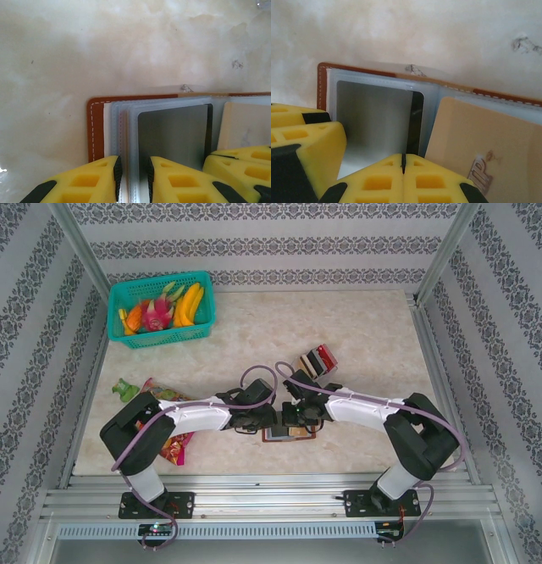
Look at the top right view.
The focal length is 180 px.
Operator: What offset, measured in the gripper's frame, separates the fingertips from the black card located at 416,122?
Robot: 0.01 meters to the right, 0.02 meters up and 0.01 meters forward
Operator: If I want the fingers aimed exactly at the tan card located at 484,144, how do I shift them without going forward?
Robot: 0.03 meters to the right and 0.02 meters up
